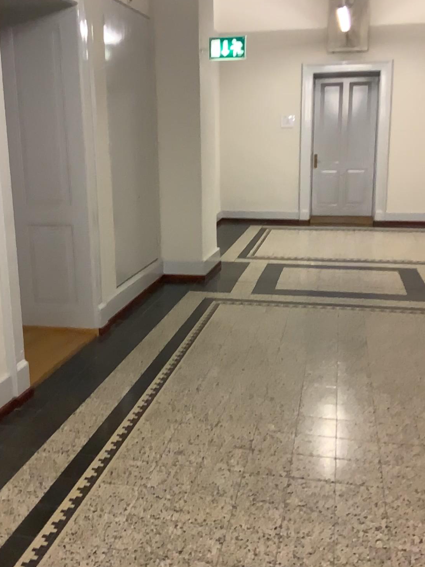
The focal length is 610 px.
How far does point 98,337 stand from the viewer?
14.8 ft

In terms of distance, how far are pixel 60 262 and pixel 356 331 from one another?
7.42 feet

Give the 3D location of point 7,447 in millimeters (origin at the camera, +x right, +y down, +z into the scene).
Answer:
(-980, 786, 2980)

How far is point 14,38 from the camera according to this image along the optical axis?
4200 millimetres

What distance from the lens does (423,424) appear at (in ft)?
10.5

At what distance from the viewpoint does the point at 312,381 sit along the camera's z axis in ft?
12.4

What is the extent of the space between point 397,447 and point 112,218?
2.84 metres

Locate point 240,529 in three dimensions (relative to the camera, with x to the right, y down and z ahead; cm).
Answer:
(11, 93, 239)

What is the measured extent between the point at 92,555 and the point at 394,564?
3.51 ft

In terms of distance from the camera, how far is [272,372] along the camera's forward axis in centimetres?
390

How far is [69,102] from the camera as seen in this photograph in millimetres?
4236

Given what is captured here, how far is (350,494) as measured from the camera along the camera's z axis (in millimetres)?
2612

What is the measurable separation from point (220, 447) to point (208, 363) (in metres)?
1.07

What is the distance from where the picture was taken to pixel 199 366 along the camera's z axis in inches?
157

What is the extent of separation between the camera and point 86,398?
3.52 meters

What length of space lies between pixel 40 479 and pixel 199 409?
3.20 feet

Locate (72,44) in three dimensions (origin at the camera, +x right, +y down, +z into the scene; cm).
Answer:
(-96, -164, 414)
